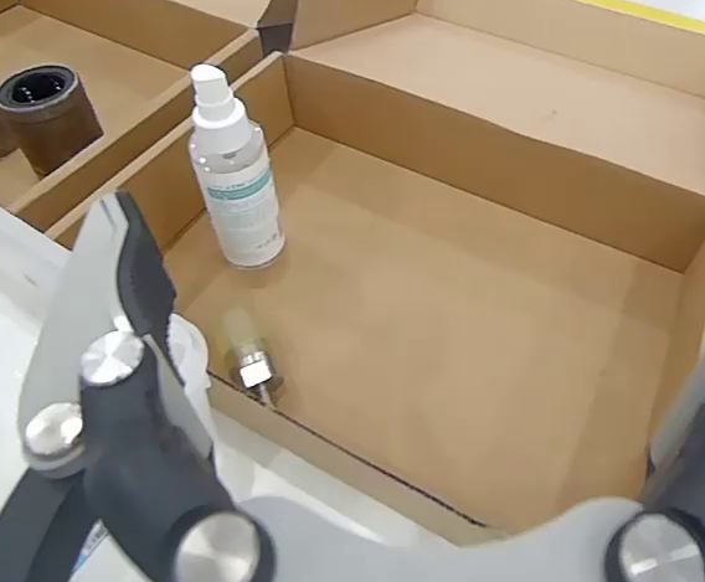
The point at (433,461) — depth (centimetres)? 32.1 cm
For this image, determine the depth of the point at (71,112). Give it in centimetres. 41.3 cm
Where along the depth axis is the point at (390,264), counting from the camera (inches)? 15.4 in
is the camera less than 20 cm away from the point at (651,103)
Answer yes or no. No
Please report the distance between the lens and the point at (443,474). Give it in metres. 0.316 m
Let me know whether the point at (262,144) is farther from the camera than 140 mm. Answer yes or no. Yes
